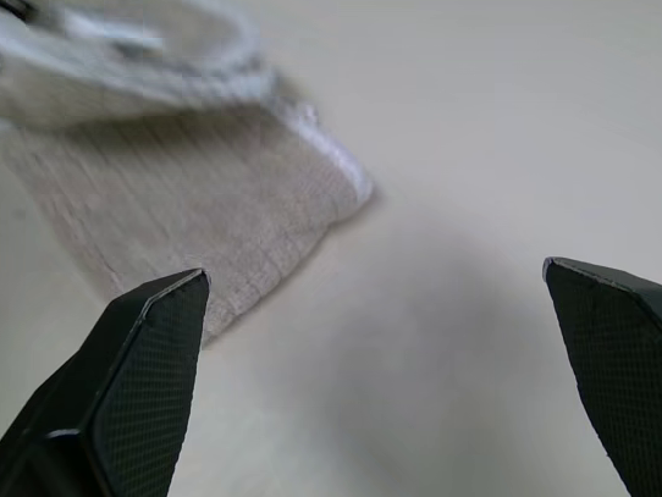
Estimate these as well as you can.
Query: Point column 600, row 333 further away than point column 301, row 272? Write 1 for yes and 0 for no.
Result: 0
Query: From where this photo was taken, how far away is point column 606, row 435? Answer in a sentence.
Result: It's roughly 7.9cm from the lens.
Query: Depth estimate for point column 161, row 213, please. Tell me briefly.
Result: 22.9cm.
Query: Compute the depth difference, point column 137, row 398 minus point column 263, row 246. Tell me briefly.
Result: About -15.9cm.
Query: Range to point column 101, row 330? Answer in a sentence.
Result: I'd say 6.9cm.
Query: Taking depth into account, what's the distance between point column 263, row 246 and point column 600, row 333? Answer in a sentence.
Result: That's roughly 16.4cm.
